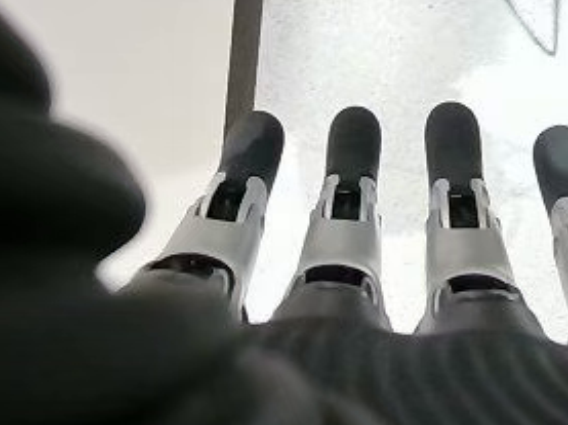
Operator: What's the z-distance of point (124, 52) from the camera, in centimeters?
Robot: 38.2 centimetres
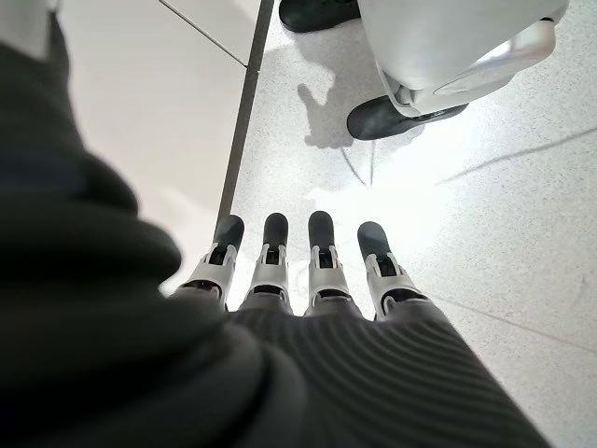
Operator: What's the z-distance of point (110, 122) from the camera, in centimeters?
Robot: 25.7 centimetres
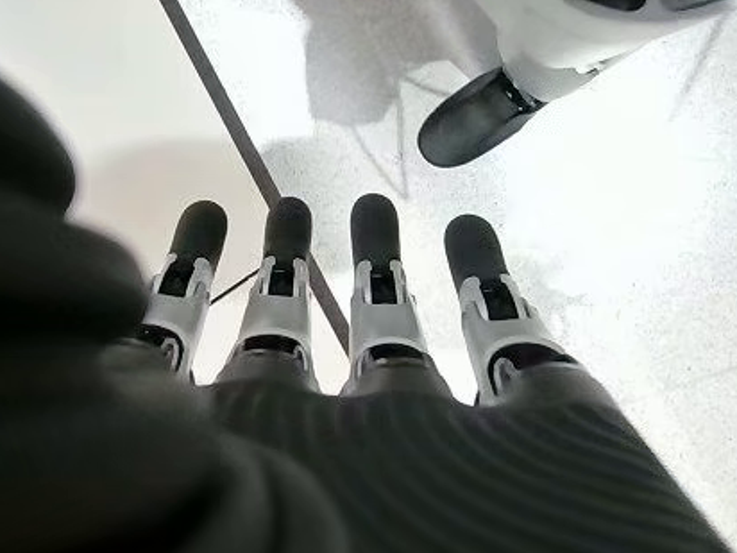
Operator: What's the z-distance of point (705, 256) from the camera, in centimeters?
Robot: 53.7 centimetres
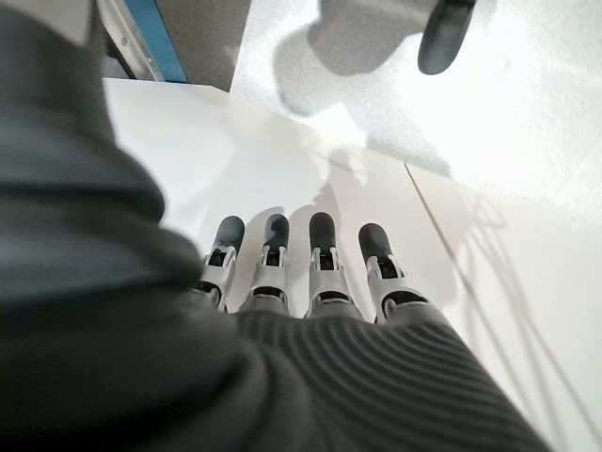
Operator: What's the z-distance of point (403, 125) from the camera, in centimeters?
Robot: 53.4 centimetres
